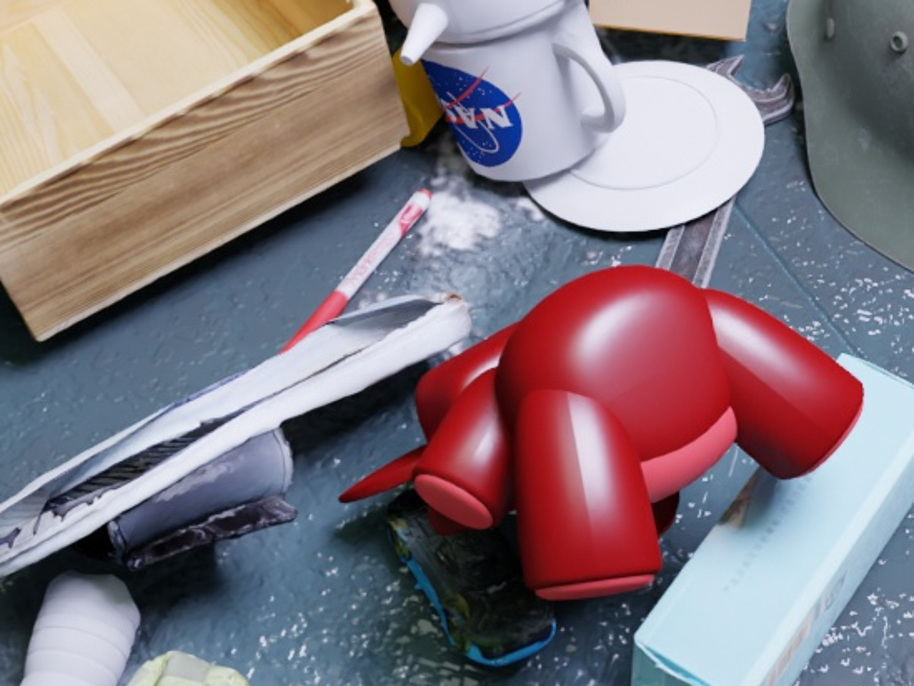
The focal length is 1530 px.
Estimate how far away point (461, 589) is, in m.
0.66
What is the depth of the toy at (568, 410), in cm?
63.2
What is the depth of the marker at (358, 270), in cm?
80.6
